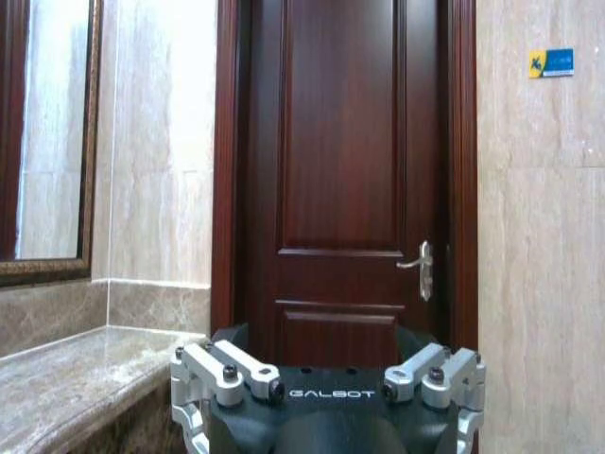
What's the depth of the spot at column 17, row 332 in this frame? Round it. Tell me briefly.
Maybe 75 centimetres.
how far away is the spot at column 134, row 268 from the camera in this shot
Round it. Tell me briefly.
About 108 centimetres.
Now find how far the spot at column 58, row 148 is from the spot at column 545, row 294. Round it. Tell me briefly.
~156 centimetres
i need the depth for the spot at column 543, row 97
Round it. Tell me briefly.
It's 90 centimetres away.
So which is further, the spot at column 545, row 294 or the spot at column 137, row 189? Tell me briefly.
The spot at column 137, row 189, I'd say.
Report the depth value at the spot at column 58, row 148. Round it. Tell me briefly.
Looks like 100 centimetres.
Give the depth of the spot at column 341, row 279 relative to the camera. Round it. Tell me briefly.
It's 104 centimetres away.
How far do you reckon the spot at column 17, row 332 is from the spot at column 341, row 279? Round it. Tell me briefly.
approx 89 centimetres
